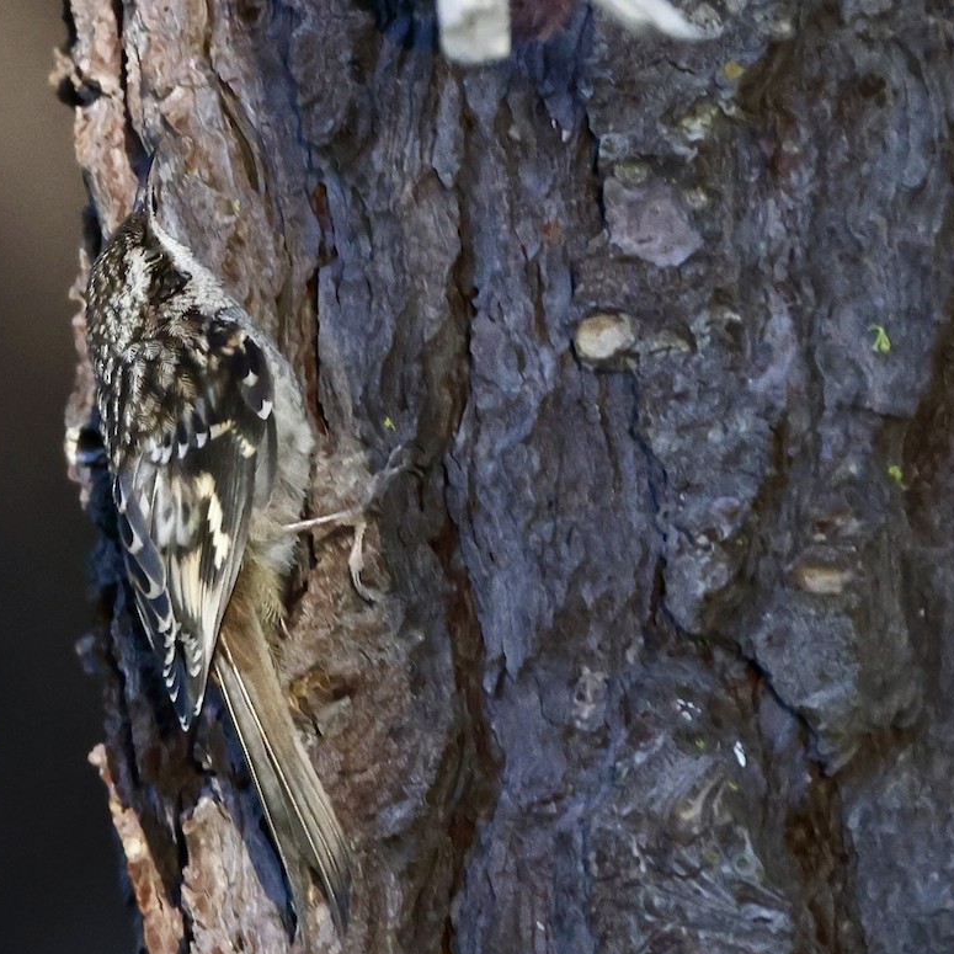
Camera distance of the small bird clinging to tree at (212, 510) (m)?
about 0.274 m

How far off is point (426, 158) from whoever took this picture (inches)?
about 9.2 in

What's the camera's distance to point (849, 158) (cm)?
about 21.9 cm

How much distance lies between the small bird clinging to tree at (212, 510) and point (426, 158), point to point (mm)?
about 72 mm

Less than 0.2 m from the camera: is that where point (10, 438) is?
no

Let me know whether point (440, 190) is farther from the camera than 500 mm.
no

